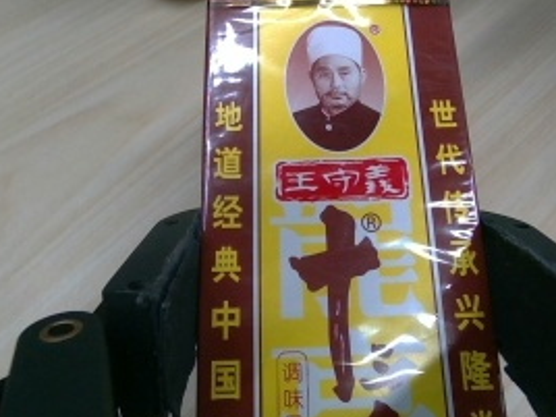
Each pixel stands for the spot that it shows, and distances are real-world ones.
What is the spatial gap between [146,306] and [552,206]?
149 millimetres

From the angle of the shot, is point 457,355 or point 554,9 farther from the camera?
point 554,9

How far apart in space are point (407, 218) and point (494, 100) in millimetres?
124

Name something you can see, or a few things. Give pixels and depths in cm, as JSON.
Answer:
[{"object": "box", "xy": [339, 223], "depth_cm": 8.2}]

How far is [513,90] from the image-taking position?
0.587 ft

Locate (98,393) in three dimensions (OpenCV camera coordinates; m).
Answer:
(-0.020, 0.020, 0.050)

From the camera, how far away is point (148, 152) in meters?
0.17

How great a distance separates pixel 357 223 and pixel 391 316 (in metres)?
0.02

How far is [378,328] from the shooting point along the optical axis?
7.6cm

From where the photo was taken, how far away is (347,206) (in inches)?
3.24

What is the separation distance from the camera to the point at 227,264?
0.262 feet

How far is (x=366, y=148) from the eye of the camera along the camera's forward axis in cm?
8.5

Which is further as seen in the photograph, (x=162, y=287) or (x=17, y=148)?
(x=17, y=148)

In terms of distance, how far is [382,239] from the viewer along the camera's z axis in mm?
81

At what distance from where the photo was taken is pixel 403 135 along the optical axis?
0.09 m

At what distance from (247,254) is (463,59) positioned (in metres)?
0.15

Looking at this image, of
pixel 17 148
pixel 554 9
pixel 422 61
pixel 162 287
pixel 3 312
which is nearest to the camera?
pixel 162 287

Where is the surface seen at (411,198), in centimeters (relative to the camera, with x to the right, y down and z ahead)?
(2.5, -0.2, 8.3)
